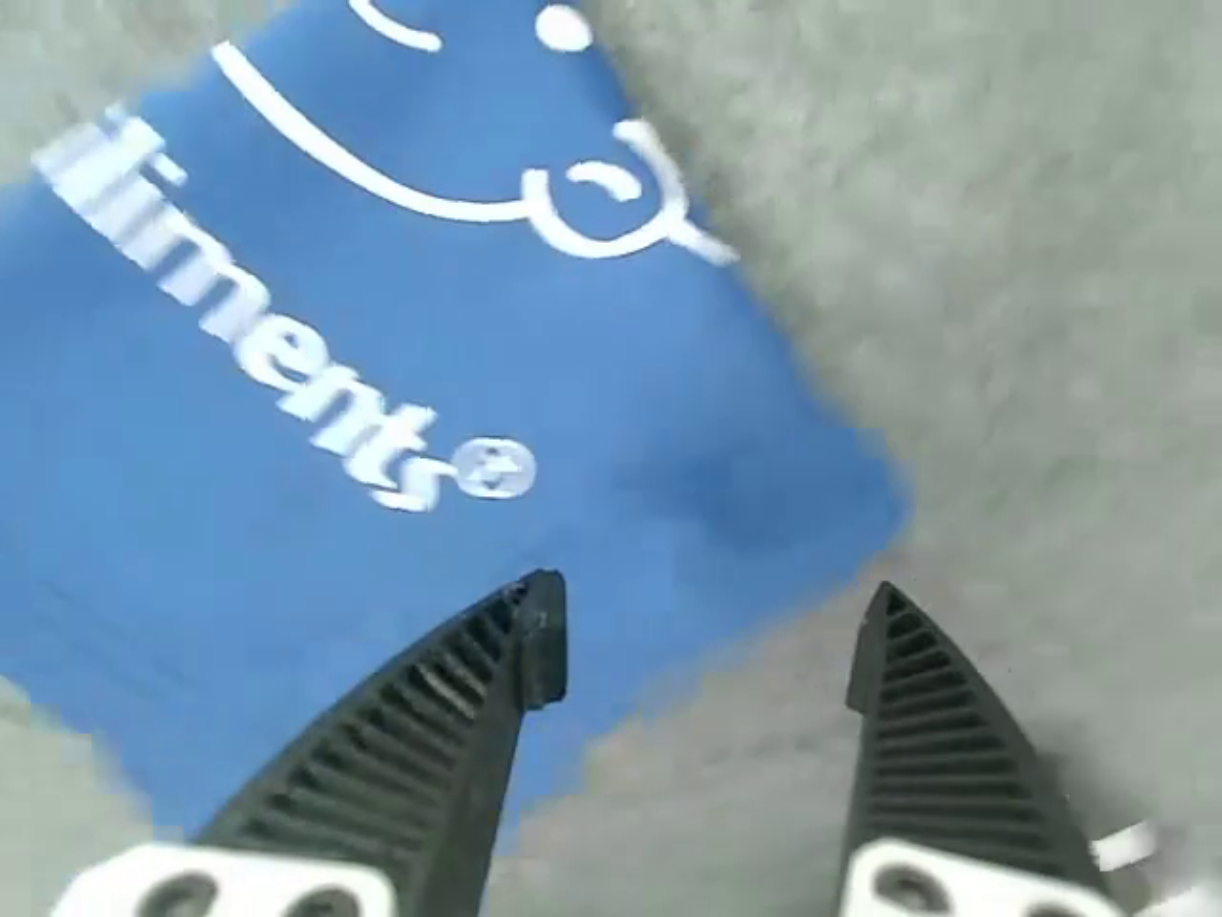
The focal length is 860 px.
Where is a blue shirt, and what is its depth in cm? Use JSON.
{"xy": [384, 383], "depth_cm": 18.6}
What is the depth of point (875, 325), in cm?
19.8
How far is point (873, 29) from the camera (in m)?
0.186
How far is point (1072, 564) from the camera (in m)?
0.214
